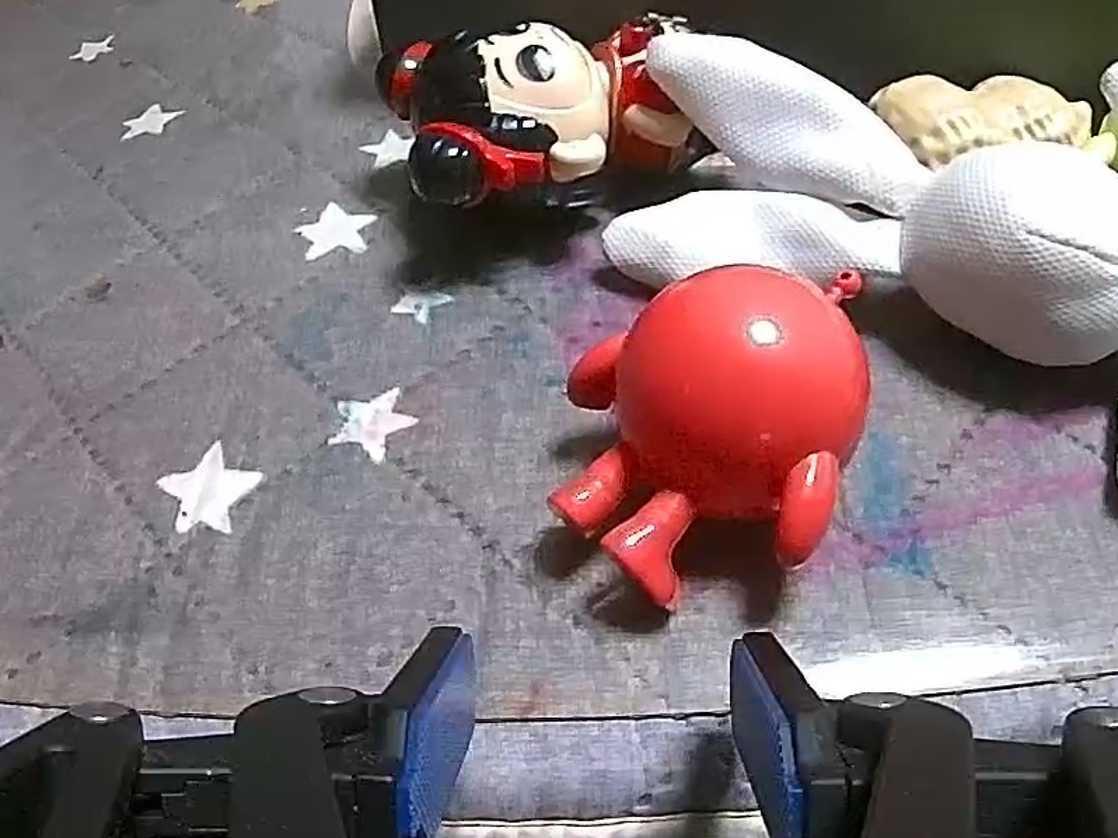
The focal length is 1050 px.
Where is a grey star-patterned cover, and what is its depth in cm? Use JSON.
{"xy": [111, 299], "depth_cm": 25.8}
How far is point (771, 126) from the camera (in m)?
0.239
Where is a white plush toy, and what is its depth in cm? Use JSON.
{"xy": [1030, 248], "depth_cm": 19.7}
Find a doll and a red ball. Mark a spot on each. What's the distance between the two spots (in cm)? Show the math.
Doll: pixel (531, 110), depth ≈ 23.8 cm
Red ball: pixel (741, 374), depth ≈ 17.3 cm
Difference in the image plane ≈ 7.5 cm
Depth difference = 23.8 − 17.3 = 6.5 cm
Straight-line distance = √(difference in the image plane² + depth difference²) = √(7.5² + 6.5²) = 9.9 cm
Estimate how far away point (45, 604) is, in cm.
18.9
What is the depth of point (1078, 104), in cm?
26.0
